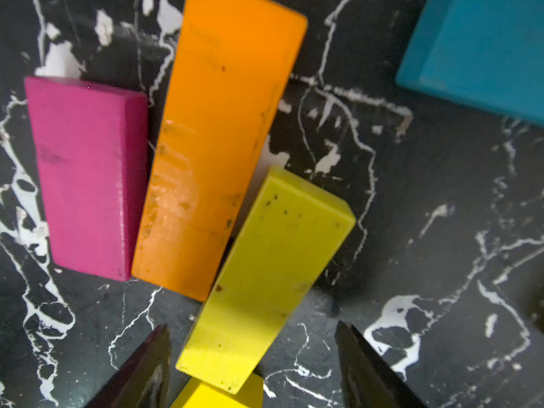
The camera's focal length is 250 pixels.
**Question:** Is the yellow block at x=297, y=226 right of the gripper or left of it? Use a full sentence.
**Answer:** The side of the gripper that the yellow block at x=297, y=226 is on is the right.

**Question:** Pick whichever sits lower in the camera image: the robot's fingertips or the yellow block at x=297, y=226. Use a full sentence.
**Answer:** In the camera image, the robot's fingertips appear lower than the yellow block at x=297, y=226.

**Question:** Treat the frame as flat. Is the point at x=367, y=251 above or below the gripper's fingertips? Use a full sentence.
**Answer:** The point at x=367, y=251 appears above the gripper's fingertips in the frame.

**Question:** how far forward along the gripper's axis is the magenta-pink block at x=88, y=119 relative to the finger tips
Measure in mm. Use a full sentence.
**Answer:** Moving straight along its axis, the tool tip reaches the level of the magenta-pink block at x=88, y=119 after 8 millimeters.

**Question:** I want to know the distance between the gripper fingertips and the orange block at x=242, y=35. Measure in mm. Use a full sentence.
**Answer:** The orange block at x=242, y=35 sits 93 millimeters from the gripper's fingertips.

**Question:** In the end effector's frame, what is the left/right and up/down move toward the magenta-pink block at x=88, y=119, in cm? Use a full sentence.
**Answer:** To line the gripper up with the magenta-pink block at x=88, y=119 in its own frame, it should move 4.7 centimeters to the left and 7.4 centimeters up.

